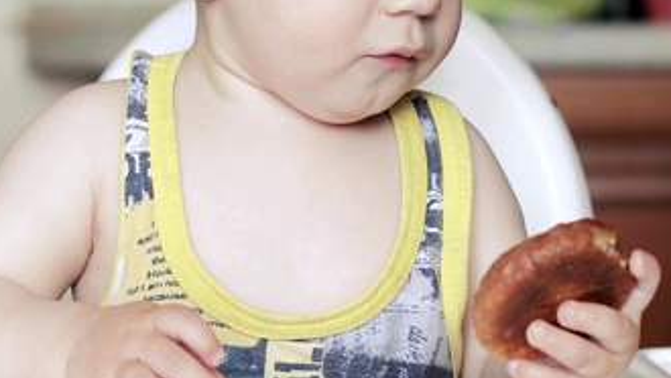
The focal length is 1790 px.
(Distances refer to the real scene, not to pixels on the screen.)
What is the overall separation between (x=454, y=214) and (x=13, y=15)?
1.62m

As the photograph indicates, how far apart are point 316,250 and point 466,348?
0.12 meters

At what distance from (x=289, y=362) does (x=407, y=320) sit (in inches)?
3.2

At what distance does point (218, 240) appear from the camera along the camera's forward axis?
1.02 meters

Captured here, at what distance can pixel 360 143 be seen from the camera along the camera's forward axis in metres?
1.09

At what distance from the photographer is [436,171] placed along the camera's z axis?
1.09 metres

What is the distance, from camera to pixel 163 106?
3.48ft

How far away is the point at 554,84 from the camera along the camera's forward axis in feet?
7.04

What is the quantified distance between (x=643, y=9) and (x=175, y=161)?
146 centimetres

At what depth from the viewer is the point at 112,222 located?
1014 mm

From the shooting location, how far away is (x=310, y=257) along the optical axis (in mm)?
1025

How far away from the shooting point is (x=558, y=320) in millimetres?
857

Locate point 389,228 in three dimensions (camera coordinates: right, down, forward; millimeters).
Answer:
(32, 23, 1056)

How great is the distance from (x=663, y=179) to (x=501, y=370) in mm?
1204

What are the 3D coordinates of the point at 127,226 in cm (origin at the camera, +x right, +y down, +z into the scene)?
(-12, 2, 101)

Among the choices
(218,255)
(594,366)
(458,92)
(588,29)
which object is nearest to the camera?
(594,366)

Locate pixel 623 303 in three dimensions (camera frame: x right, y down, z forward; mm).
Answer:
(143, 57, 890)

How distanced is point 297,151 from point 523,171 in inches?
9.1

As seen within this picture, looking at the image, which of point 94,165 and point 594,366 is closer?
point 594,366

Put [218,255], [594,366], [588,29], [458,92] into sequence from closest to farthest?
[594,366]
[218,255]
[458,92]
[588,29]

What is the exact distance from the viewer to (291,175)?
105cm

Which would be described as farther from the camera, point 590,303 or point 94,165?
point 94,165

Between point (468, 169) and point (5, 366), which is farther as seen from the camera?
point (468, 169)
